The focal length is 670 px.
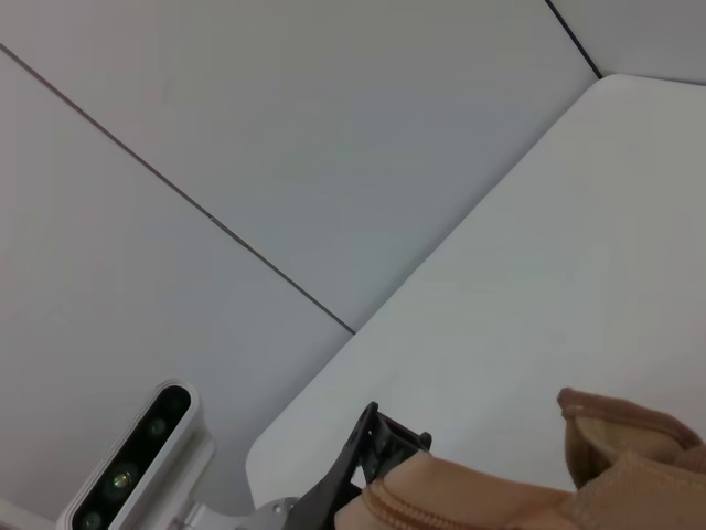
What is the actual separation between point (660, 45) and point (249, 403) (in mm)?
565

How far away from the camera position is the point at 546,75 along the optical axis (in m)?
0.729

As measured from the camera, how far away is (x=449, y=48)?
687mm

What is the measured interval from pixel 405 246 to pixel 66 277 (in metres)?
0.354

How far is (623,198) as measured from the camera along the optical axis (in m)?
0.589

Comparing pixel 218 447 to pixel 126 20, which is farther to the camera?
pixel 218 447

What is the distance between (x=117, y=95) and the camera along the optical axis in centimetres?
60.9

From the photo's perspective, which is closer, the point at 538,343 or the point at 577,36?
the point at 538,343

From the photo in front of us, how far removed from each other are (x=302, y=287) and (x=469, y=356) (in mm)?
221

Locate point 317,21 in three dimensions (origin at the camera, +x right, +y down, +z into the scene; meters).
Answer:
(-0.041, -0.234, 0.640)

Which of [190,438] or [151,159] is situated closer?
[190,438]

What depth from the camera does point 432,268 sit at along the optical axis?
734 mm

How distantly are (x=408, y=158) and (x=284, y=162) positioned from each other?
13.6cm

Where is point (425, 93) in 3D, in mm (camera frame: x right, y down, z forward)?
(67, -181, 696)

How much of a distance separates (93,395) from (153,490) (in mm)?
458

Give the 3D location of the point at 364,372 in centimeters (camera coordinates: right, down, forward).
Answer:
(0.4, 11.1, 69.9)

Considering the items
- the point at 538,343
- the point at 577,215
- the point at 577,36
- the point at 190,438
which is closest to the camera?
the point at 190,438

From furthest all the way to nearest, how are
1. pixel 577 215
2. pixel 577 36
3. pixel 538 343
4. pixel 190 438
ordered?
pixel 577 36, pixel 577 215, pixel 538 343, pixel 190 438

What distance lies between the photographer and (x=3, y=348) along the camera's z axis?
664 mm

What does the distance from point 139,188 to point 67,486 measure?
35.0cm

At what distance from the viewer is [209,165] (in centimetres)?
65.7

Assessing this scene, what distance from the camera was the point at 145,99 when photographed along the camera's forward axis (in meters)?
0.618

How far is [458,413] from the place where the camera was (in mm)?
565
